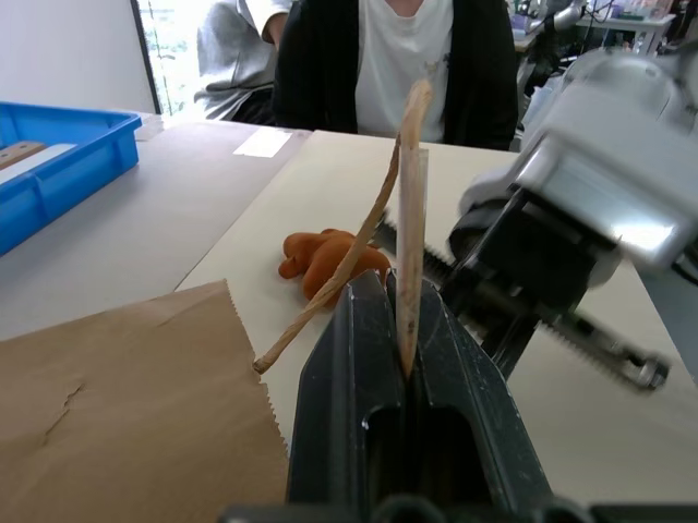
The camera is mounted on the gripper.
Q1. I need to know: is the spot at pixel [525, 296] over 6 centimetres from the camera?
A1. yes

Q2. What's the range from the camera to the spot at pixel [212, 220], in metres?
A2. Around 0.473 metres.

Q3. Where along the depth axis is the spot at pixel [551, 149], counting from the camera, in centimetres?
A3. Around 12.3 centimetres.

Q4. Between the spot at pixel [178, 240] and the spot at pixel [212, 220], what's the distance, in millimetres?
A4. Straight line: 47 millimetres.

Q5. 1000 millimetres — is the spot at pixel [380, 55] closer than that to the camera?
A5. yes

